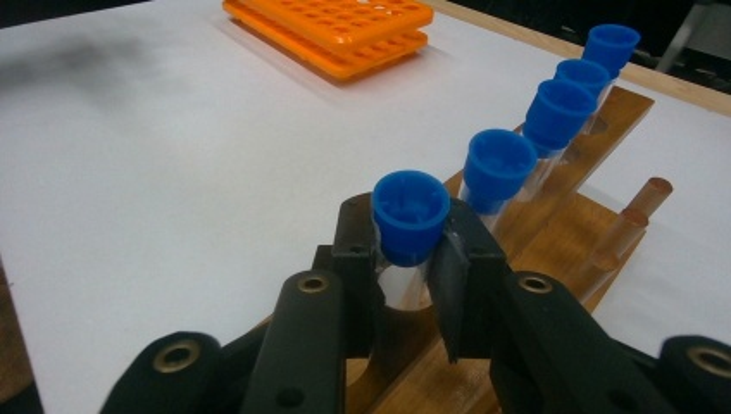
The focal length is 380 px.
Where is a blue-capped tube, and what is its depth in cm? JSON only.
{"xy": [500, 154], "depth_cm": 8.0}
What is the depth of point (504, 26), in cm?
51.4
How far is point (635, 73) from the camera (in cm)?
42.2
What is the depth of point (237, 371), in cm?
6.5
